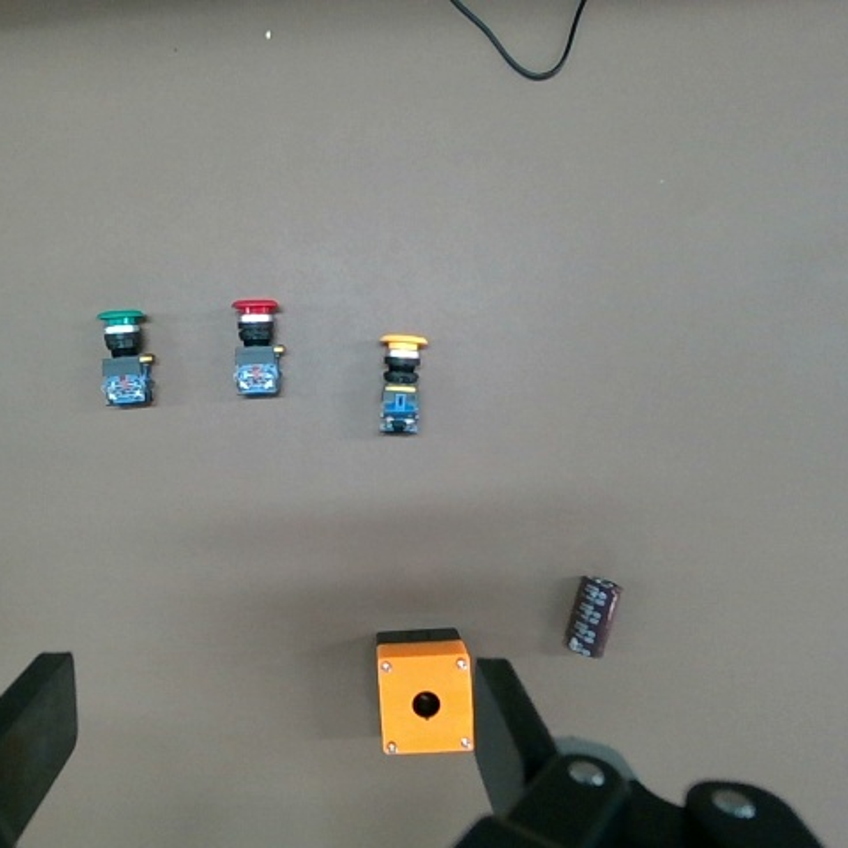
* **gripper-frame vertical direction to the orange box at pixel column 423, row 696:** Down
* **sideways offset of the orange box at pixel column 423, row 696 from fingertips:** Right 91 mm
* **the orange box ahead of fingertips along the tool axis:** 358 mm
